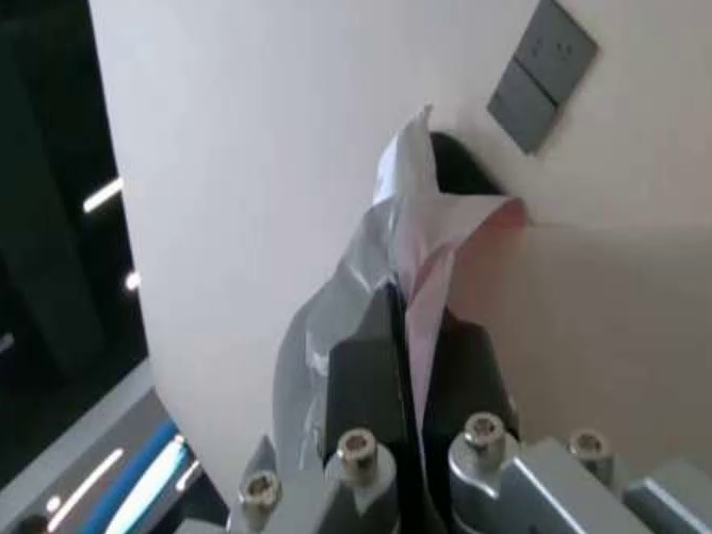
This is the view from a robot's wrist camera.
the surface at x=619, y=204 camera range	710 millimetres
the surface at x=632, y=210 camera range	696 millimetres
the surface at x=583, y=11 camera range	635 millimetres
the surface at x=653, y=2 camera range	573 millimetres
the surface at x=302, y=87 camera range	1127 millimetres
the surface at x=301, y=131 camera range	1200 millimetres
